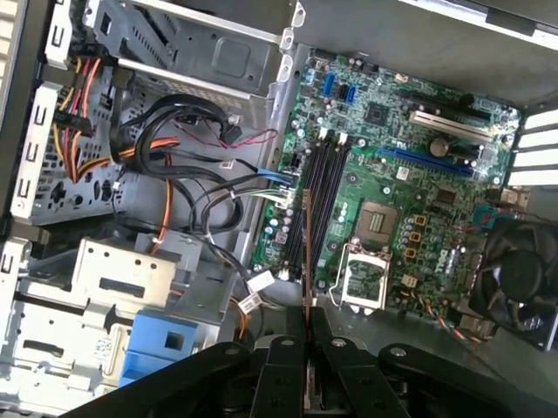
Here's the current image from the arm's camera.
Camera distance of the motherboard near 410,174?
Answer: 36.7 cm
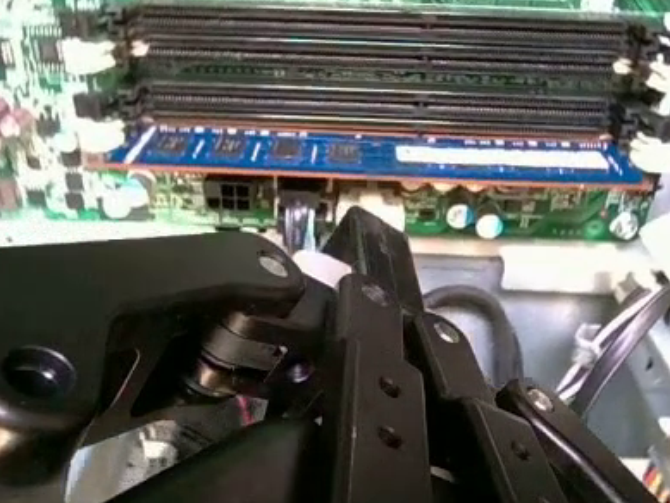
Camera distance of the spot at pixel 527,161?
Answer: 17.4 cm
